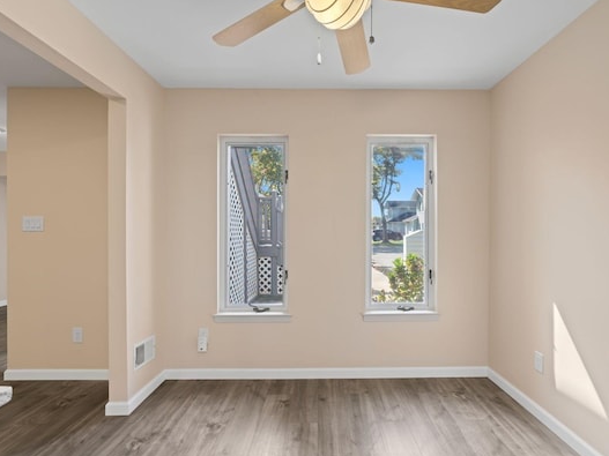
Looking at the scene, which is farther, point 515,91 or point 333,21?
point 515,91

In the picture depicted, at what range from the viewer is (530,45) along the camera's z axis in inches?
103

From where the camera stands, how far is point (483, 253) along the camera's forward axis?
3.48m

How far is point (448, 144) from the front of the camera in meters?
3.49

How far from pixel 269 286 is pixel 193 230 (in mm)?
841

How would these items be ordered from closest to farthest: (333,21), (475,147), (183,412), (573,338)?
(333,21) < (573,338) < (183,412) < (475,147)

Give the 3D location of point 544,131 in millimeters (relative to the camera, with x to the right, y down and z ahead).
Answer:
(1609, -649, 2615)

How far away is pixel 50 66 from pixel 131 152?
3.14 feet

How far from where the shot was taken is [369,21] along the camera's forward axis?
234cm

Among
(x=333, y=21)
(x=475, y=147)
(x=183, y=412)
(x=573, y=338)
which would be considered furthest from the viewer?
(x=475, y=147)

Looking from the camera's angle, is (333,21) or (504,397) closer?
(333,21)

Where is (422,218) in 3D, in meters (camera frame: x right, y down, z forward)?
(1.07, -0.08, 3.60)

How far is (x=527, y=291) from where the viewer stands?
2845 millimetres

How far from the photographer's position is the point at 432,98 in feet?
11.5

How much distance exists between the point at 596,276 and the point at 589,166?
612mm

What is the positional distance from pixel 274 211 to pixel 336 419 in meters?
1.80

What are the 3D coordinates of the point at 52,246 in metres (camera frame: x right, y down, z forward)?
(-2.17, 0.16, 3.62)

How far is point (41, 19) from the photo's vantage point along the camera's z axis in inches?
80.3

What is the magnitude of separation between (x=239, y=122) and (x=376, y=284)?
1872 millimetres

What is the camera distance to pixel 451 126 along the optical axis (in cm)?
349

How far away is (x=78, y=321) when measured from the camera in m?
3.61

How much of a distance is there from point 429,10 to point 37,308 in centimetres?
383

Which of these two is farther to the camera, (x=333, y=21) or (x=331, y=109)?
(x=331, y=109)
